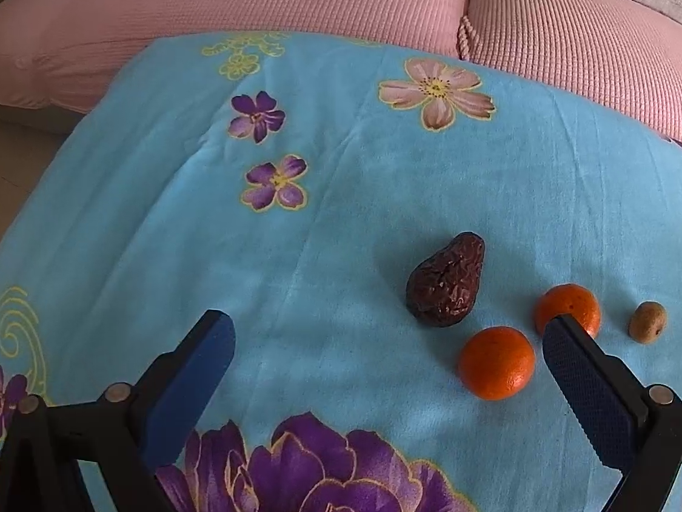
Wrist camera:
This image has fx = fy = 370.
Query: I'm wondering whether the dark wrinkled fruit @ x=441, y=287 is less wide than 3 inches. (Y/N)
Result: Y.
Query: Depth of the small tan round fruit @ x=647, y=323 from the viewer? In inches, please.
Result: The small tan round fruit @ x=647, y=323 sits about 6.7 inches away.
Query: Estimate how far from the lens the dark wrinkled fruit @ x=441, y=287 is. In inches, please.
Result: About 6.6 inches.
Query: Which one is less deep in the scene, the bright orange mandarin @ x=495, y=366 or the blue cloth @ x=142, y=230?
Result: The bright orange mandarin is in front.
